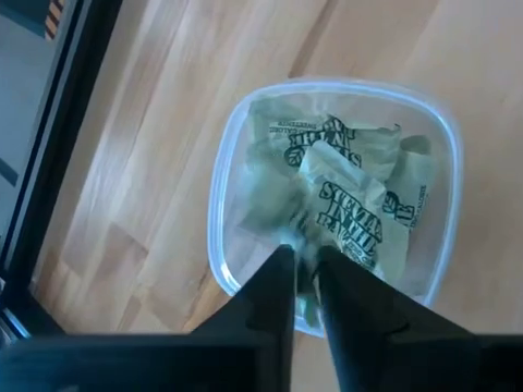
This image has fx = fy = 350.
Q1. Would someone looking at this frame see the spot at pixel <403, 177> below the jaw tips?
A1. No.

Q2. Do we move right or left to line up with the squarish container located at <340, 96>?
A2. For alignment with the squarish container located at <340, 96>, the direction of travel is right.

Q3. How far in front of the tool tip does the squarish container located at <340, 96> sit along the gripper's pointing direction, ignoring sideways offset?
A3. The approach-axis offset between the TCP and the squarish container located at <340, 96> is 1.1 in.

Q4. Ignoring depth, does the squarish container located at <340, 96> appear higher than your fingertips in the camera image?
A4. Yes.

